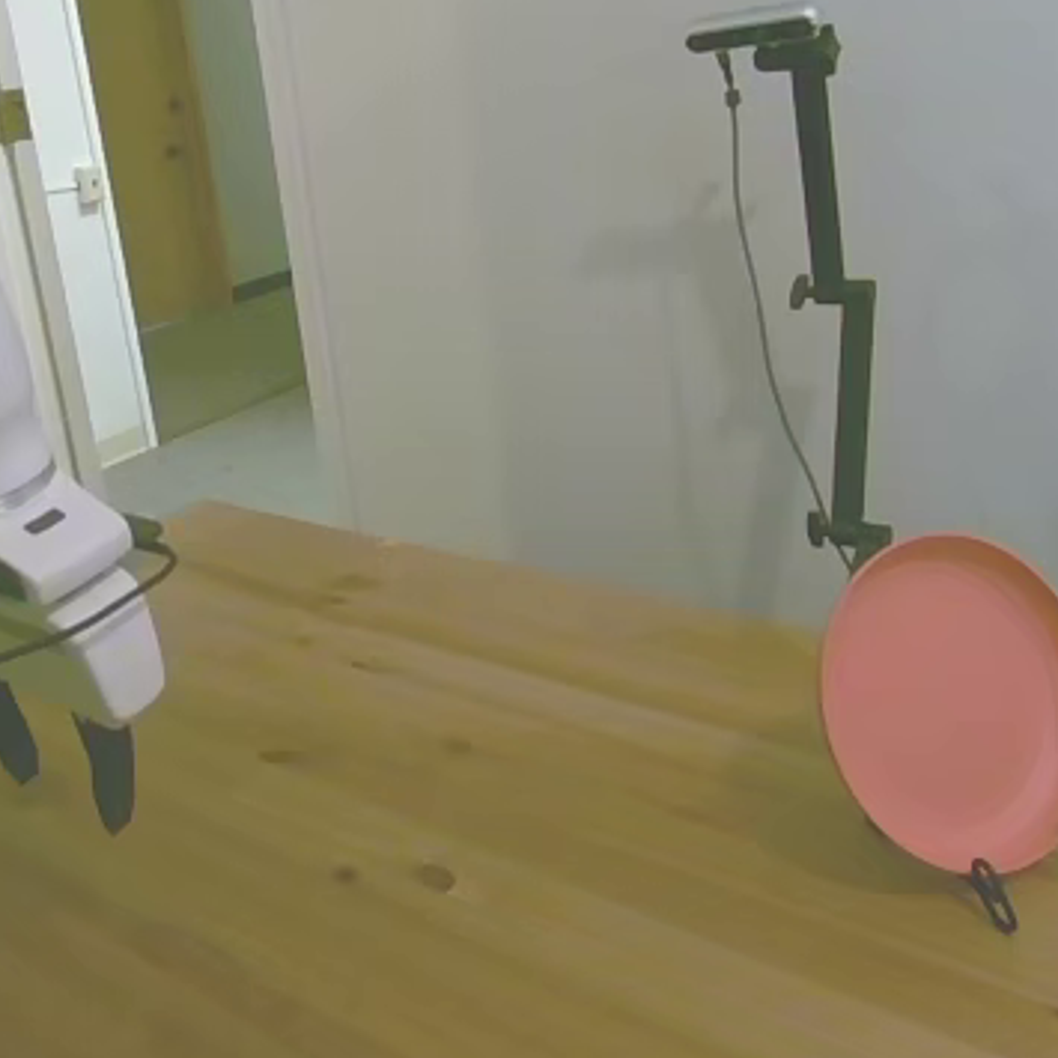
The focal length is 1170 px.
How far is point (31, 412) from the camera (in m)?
0.614
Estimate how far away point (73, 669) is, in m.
0.609
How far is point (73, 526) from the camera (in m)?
0.603
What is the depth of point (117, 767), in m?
0.664
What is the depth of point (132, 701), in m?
0.605
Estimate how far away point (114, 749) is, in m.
0.658
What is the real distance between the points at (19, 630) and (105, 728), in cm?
7.3
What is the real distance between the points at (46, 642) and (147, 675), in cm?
5.7
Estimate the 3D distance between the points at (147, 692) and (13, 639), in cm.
8.5
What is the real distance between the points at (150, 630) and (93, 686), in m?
0.039
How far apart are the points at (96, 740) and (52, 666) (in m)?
0.054
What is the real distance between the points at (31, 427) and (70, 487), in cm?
4.0
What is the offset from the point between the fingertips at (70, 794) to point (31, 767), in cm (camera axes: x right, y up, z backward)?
-3.1, 0.8, -2.4
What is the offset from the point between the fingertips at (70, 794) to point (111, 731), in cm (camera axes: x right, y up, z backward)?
3.9, 5.6, 5.9
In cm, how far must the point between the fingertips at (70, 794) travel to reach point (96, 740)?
9.2
